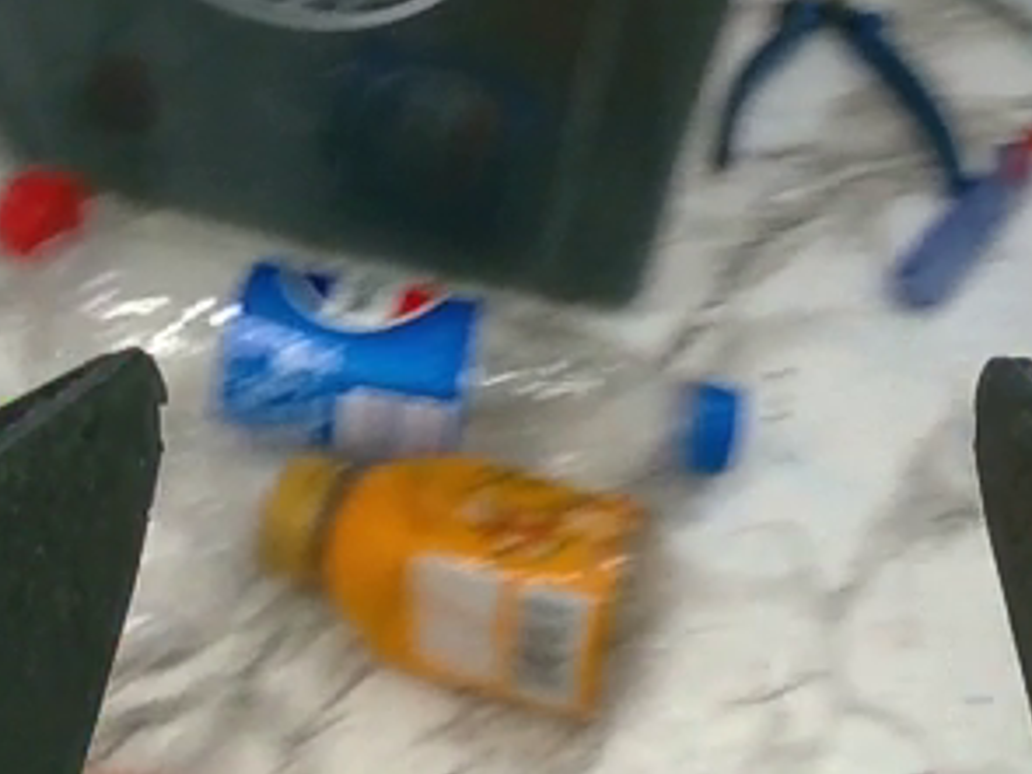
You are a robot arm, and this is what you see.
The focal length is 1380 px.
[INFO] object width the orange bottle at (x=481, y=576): 6.3cm.
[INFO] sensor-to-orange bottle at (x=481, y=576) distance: 37.7cm.
